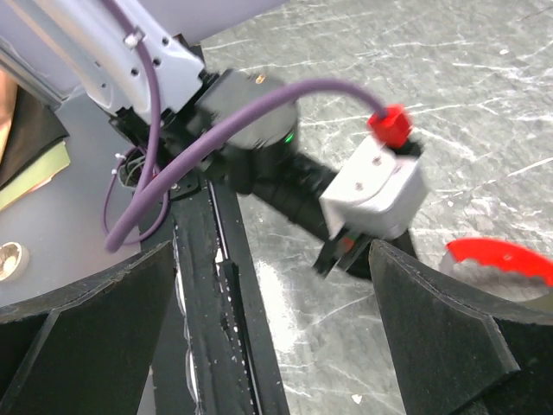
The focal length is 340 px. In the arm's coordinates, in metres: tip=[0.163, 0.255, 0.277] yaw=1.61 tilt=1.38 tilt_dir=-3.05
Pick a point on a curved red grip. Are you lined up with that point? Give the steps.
Curved red grip: at (510, 257)
Going straight down, the gripper lands at: (342, 333)
Offset right in the picture: about 0.176 m
Offset up in the picture: about 0.062 m
Picture right, in the arm's axes = (cos(yaw), sin(yaw)) = (cos(1.61), sin(1.61)) = (-0.039, 0.999)
Picture up, in the arm's axes = (-sin(yaw), cos(yaw)) = (-0.999, -0.039)
Move = offset right * picture right + offset up * picture up = 0.176 * (-0.039, 0.999) + 0.062 * (-0.999, -0.039) = (-0.069, 0.173) m
Goal = tip + move = (0.163, 0.255) + (-0.069, 0.173) = (0.094, 0.428) m
Length of the move = sqrt((-0.069)^2 + 0.173^2) = 0.186 m
Lined up (within 0.02 m)? 0.186 >= 0.02, so no
